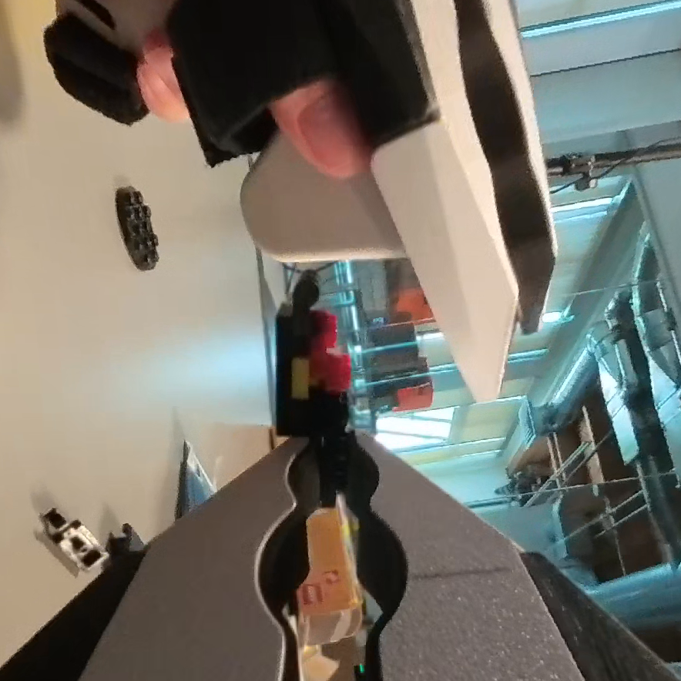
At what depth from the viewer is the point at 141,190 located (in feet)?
0.97

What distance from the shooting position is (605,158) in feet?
2.94

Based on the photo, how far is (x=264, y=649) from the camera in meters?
0.07

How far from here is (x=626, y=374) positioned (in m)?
4.50

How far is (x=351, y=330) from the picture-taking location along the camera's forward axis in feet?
16.07

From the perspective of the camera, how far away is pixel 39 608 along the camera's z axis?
138 mm

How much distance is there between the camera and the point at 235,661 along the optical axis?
0.230ft
